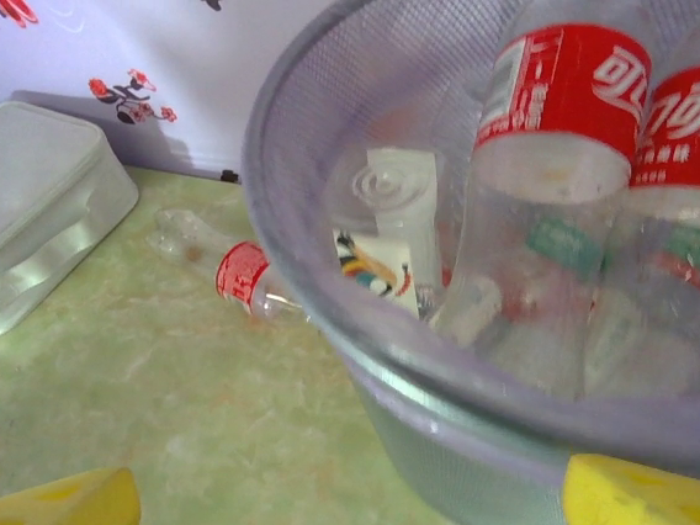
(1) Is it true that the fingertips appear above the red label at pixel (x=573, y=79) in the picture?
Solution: no
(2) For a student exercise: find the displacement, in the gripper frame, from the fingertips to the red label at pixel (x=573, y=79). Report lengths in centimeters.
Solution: right 8.5 cm, up 7.1 cm and forward 12.6 cm
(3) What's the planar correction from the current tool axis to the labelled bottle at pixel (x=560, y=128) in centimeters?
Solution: right 8.0 cm and up 5.5 cm
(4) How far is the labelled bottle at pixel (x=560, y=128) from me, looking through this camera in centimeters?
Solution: 17.7 cm
